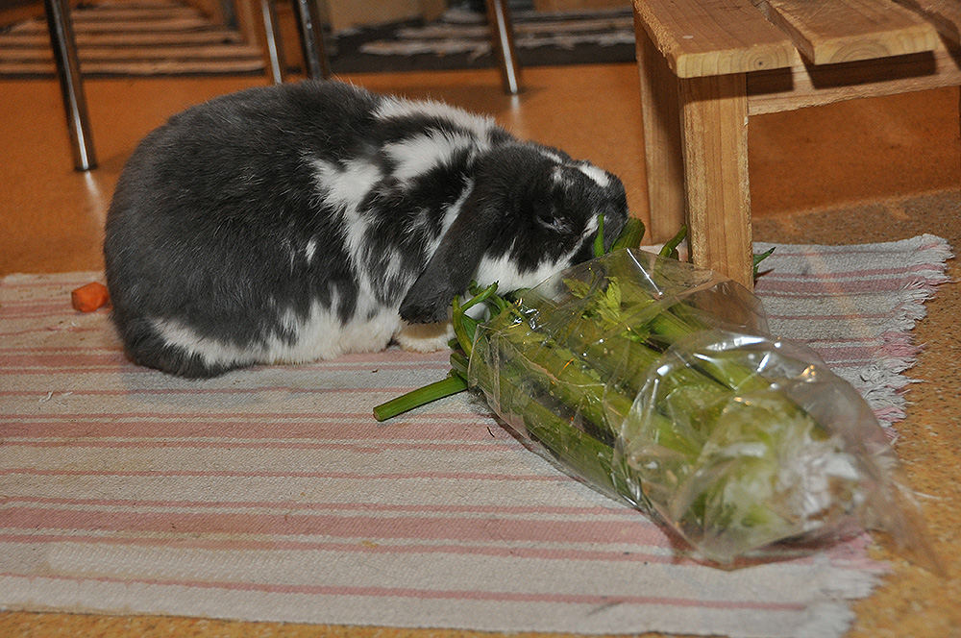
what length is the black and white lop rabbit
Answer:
About 36.5cm
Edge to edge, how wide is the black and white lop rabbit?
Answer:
About 19.2cm
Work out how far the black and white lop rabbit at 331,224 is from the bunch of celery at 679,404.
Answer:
About 30.2cm
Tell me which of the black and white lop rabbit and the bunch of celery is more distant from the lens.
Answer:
The black and white lop rabbit
